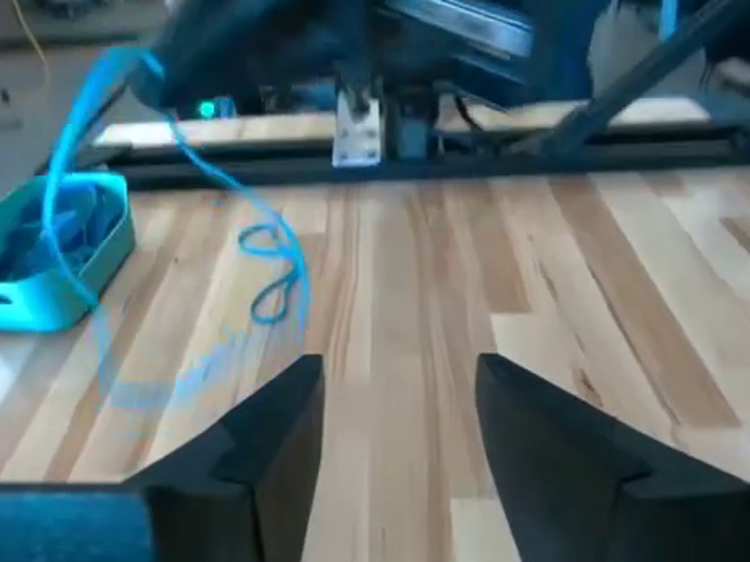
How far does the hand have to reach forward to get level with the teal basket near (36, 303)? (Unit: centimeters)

24.9

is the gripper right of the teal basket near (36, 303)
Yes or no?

Yes

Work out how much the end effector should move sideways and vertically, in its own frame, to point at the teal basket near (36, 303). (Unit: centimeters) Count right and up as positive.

(-24.3, -8.1)

